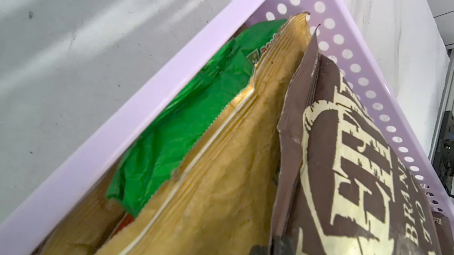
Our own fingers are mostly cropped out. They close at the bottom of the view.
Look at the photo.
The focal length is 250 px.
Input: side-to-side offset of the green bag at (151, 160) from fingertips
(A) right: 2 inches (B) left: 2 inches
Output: (B)
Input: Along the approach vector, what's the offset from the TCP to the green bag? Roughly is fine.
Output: 1 inch.
